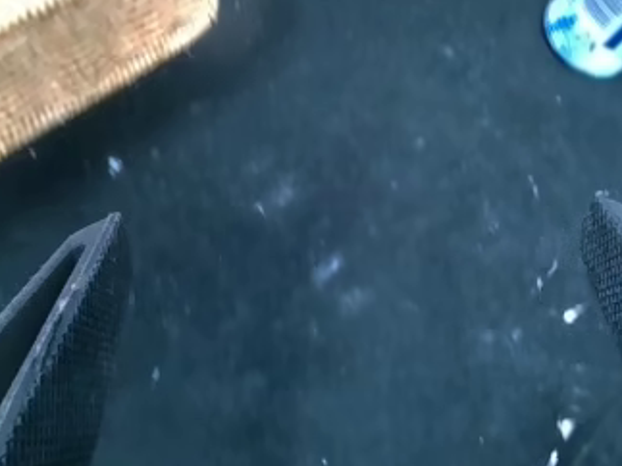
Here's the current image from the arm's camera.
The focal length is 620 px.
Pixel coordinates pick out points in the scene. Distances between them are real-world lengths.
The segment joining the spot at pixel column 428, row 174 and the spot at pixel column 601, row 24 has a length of 10.9 cm.
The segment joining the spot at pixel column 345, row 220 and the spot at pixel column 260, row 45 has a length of 8.5 cm.
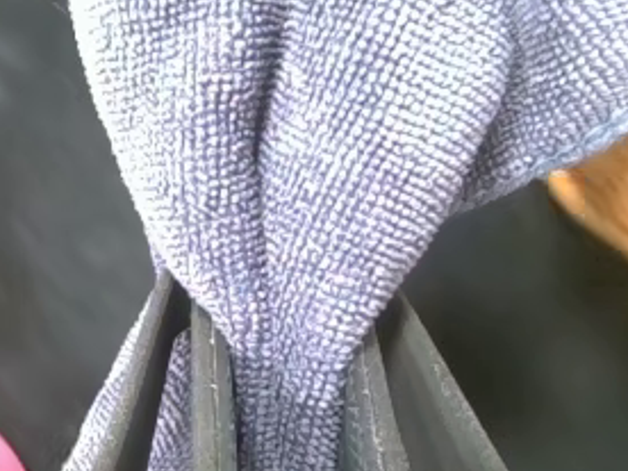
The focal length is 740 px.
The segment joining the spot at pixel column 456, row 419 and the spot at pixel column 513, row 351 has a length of 12.3 cm.
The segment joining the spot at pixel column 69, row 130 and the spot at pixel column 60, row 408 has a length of 8.6 cm.
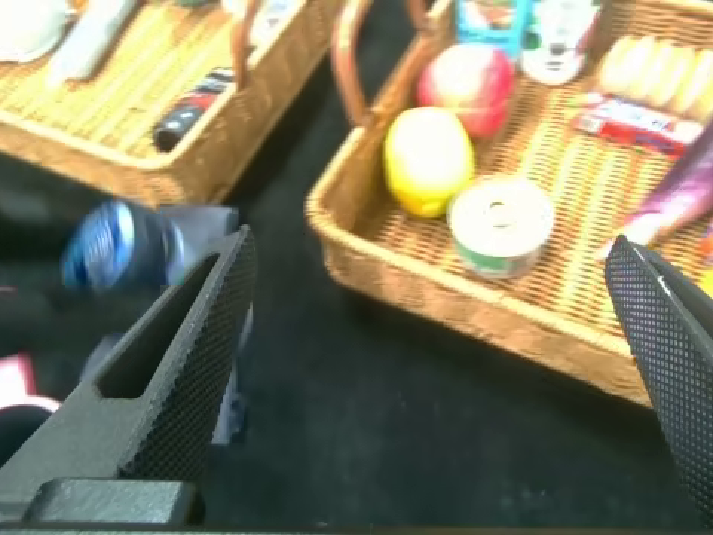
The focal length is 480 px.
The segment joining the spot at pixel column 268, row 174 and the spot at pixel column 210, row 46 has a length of 17.7 cm.
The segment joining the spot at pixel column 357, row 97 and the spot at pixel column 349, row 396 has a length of 19.7 cm.
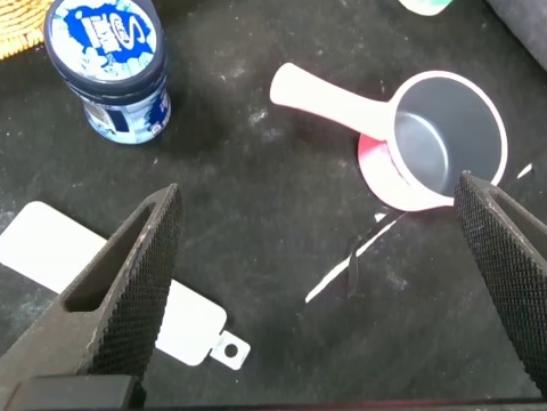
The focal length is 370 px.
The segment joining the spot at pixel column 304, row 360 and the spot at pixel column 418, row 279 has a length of 10.1 cm.
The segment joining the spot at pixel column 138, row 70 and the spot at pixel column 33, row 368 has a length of 12.9 cm.
